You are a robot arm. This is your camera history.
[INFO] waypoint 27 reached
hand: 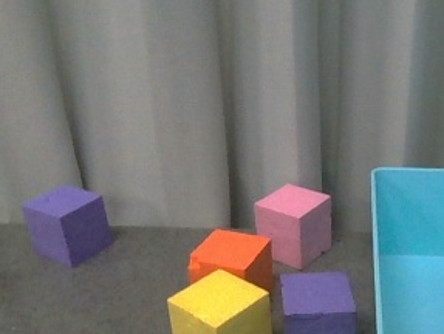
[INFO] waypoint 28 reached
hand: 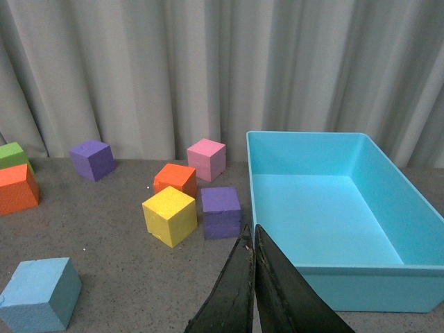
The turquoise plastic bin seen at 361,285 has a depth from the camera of 299 millimetres.
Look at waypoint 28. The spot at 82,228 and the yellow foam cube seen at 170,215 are 180 millimetres apart.
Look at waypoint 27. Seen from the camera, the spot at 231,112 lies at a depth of 727 millimetres.
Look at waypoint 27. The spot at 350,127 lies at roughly 714 millimetres from the camera.
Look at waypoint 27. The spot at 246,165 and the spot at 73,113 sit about 202 millimetres from each other.
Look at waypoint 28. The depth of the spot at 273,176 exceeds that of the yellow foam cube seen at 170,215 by 200 millimetres.
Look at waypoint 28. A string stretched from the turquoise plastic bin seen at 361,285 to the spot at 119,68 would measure 550 millimetres.
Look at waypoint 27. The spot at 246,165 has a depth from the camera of 745 millimetres.
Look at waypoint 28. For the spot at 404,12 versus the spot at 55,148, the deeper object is the spot at 55,148.
